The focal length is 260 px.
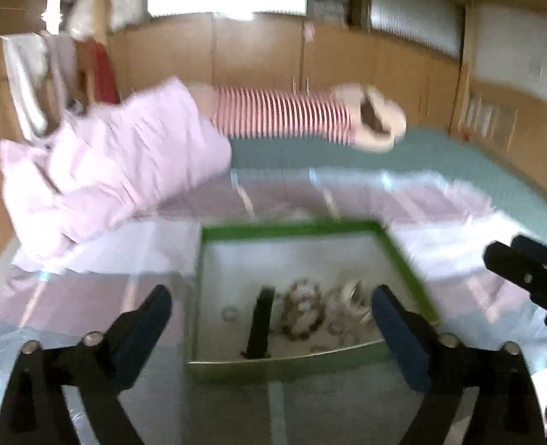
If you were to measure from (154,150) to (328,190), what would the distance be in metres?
0.398

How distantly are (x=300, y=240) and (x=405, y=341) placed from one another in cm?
31.1

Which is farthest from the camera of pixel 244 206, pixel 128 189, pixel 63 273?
pixel 244 206

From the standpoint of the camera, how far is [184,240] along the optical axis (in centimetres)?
42.7

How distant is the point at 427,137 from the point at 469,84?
58.1 centimetres

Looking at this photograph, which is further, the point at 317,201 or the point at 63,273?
the point at 317,201

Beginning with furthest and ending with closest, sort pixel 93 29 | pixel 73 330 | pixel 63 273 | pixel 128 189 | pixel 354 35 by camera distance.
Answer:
pixel 354 35
pixel 93 29
pixel 128 189
pixel 63 273
pixel 73 330

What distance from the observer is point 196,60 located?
878mm

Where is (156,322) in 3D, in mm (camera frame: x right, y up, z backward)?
(-48, -42, -93)

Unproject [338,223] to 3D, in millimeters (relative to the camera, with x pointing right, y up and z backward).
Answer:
(98, -1, -378)

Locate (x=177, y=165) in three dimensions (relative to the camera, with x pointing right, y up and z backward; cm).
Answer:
(-19.9, 11.9, -50.0)

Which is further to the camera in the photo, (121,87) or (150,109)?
(121,87)

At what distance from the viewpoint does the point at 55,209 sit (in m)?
0.334

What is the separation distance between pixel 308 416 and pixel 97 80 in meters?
1.123

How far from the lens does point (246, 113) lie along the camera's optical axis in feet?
2.734

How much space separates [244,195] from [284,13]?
93.6 centimetres

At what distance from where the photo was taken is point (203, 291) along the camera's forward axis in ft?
1.111

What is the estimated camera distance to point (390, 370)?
249mm

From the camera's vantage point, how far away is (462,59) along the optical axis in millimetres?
1013

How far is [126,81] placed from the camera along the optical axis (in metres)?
0.844

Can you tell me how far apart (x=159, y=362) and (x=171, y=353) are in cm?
1.9

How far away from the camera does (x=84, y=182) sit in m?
0.400

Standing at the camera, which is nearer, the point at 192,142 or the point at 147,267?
the point at 147,267
